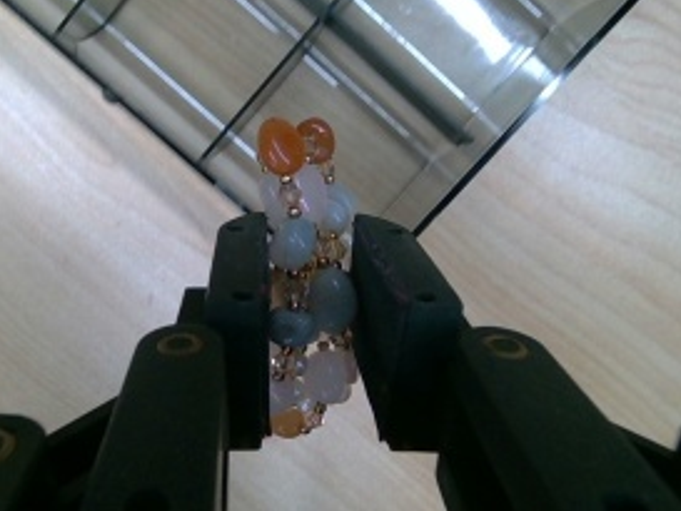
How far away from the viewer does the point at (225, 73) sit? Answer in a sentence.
Relative to the camera, the point at (225, 73) sits at a depth of 185 millimeters.
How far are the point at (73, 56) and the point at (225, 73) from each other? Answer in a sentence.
The segment joining the point at (73, 56) and the point at (225, 73) has a length of 54 millimeters.
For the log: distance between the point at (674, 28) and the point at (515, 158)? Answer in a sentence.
In the real scene, the point at (674, 28) and the point at (515, 158) are separated by 68 millimeters, point to point.
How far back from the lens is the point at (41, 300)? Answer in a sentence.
The point at (41, 300) is at a depth of 192 millimeters.
